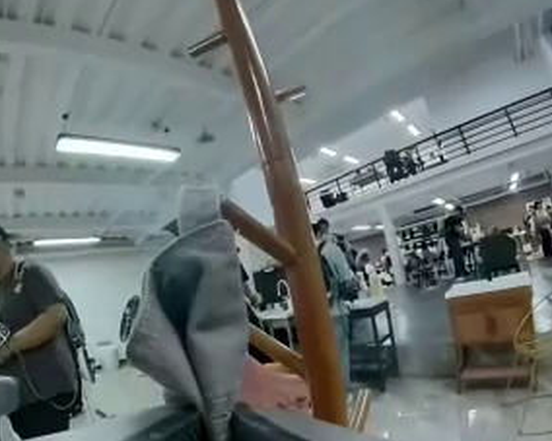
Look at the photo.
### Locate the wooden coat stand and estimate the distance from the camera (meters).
275,150, 0.26 m

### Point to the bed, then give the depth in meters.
Not found.

